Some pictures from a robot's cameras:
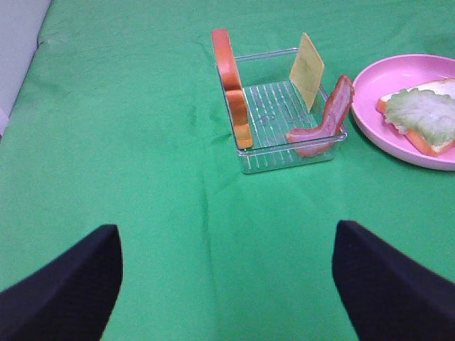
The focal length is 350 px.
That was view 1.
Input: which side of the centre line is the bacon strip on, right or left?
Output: right
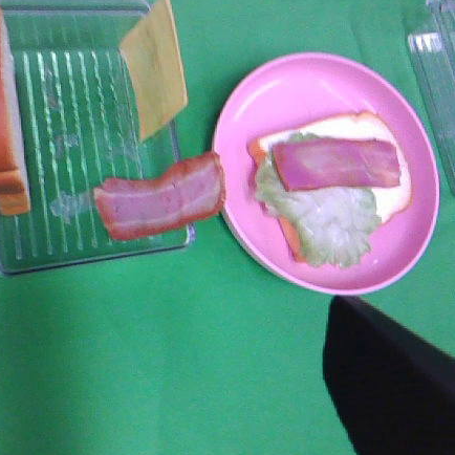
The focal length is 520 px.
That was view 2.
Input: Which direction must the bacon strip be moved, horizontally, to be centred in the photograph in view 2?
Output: right
